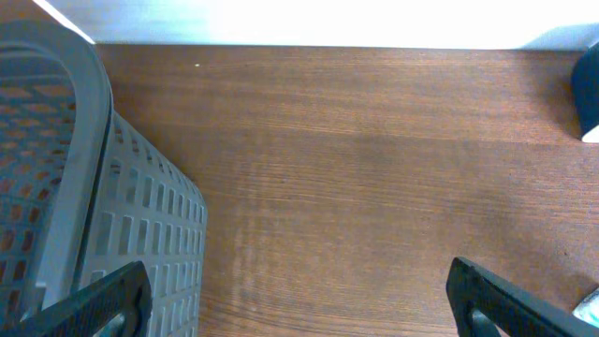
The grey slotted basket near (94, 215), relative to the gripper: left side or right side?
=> Pretty sure it's left.
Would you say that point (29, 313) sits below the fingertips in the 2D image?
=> Yes.
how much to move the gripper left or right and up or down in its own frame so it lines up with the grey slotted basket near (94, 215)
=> The gripper should go 0.116 m left and 0.026 m down.
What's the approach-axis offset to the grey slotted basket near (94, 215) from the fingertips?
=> Close to 0.069 m.
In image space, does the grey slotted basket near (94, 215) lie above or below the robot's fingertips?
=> The grey slotted basket near (94, 215) appears above the robot's fingertips in the picture.
